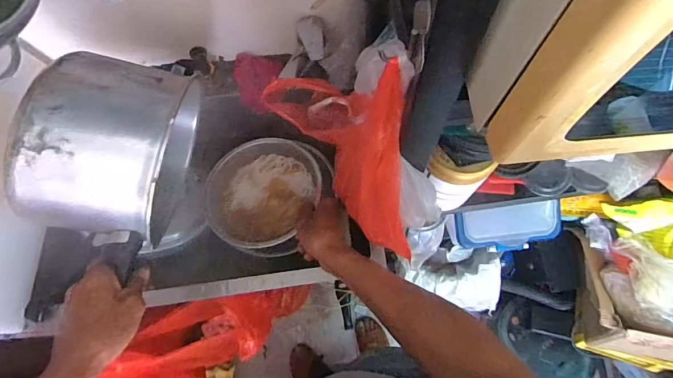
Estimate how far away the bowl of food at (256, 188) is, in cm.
65.9
